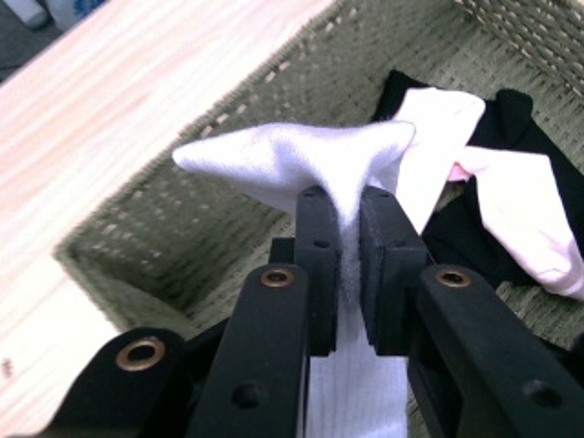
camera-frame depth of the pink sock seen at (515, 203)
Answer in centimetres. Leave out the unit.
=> 28.9
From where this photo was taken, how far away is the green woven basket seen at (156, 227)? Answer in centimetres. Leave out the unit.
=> 27.4
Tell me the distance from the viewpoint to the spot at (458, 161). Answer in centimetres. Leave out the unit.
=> 30.9
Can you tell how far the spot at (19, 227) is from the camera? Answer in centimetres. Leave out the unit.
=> 35.9
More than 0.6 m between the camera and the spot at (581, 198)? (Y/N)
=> N.
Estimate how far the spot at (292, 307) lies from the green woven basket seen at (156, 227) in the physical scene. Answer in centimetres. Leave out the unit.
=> 22.6
